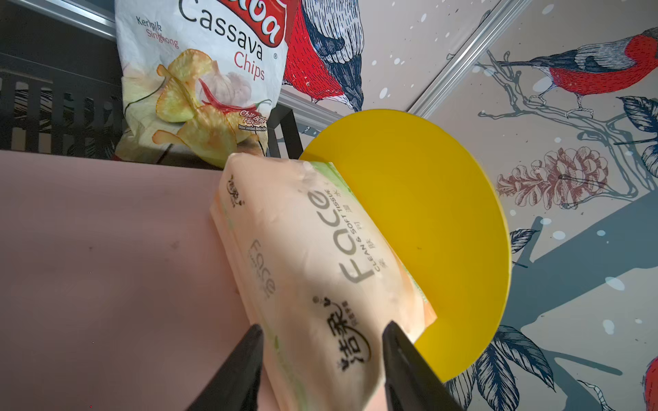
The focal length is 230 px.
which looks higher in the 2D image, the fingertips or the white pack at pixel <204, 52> In the 2D image, the white pack at pixel <204, 52> appears higher than the fingertips.
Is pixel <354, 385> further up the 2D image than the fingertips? No.
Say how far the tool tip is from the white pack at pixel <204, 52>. Around 0.236 m, I'd say.
